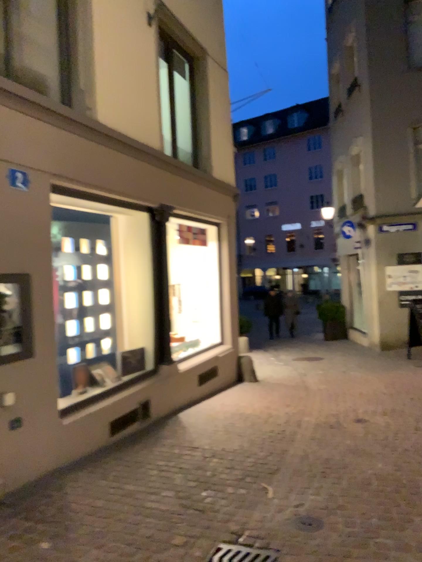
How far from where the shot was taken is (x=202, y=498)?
3289mm

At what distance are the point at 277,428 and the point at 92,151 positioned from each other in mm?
3382

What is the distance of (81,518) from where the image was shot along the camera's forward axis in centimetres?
302

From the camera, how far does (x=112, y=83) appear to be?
473 centimetres

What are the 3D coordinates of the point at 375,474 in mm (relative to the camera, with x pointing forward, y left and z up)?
(3629, -1282, -1543)

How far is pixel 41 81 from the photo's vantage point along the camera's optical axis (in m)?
4.19

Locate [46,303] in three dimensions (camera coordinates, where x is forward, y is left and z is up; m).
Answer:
(3.75, 1.31, -0.23)

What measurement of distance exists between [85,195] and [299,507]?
10.3 feet

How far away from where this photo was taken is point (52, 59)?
170 inches

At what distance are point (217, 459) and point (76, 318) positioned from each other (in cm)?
201

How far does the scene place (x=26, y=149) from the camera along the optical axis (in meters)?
3.59

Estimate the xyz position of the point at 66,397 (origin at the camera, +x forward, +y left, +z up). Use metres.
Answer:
(4.62, 1.42, -1.21)

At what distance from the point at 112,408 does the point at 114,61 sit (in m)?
3.48

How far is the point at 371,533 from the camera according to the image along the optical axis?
276 centimetres

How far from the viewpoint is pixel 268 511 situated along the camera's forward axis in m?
3.08

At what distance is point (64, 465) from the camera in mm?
3896

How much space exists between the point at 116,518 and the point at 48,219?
228cm
